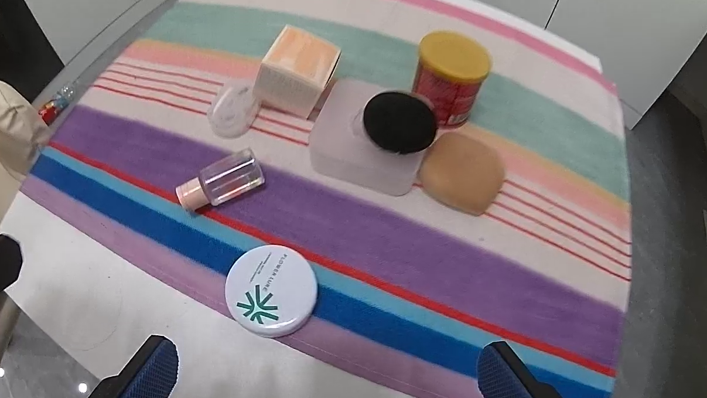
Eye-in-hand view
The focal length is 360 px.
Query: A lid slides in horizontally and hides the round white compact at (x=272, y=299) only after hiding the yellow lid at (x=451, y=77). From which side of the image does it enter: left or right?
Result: right
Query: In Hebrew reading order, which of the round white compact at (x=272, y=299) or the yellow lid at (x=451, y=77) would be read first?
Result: the yellow lid
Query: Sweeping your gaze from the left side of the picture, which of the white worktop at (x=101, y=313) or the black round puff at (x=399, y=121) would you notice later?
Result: the black round puff
